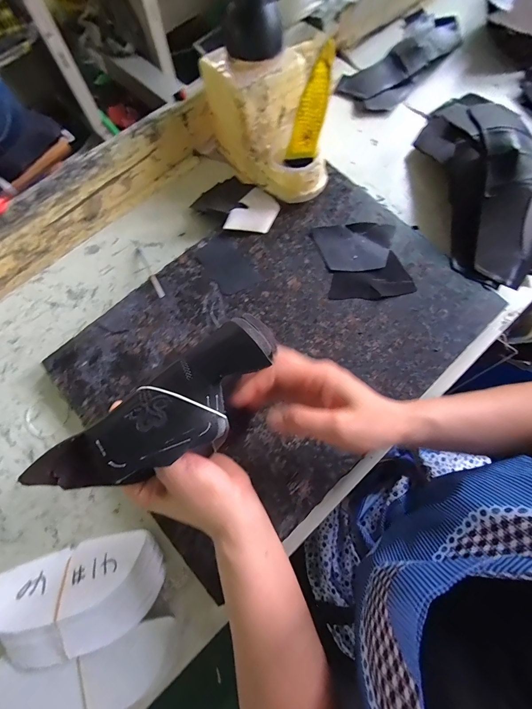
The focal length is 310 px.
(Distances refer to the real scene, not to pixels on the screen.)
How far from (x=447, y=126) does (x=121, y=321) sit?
1.731 ft

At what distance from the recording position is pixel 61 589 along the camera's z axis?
318 millimetres

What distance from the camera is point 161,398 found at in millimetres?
240

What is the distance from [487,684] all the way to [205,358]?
10.54 inches

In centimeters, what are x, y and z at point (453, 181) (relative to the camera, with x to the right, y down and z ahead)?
(26.1, -24.0, 43.2)

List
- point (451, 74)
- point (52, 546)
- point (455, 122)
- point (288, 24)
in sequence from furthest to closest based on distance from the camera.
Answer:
point (451, 74) → point (288, 24) → point (455, 122) → point (52, 546)

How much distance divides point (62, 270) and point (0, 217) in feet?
0.289

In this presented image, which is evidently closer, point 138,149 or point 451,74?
point 138,149

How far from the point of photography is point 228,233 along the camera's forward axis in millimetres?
440

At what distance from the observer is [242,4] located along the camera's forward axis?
0.356 meters

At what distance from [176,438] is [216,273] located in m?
0.263

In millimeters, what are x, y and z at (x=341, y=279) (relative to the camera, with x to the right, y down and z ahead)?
(103, -102, 421)

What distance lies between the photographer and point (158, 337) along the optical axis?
0.404 metres

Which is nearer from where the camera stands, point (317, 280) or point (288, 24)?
point (317, 280)

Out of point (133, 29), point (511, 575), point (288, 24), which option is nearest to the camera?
point (511, 575)

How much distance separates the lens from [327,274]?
0.425 m

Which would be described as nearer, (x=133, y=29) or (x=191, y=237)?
(x=191, y=237)

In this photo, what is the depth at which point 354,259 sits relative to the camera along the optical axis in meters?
0.426

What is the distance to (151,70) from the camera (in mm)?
1263

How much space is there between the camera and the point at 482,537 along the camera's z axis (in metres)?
0.236

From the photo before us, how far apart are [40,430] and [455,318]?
1.811ft

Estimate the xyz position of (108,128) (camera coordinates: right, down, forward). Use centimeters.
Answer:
(-66.2, -95.1, 130.5)

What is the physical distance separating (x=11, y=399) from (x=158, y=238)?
0.300 meters
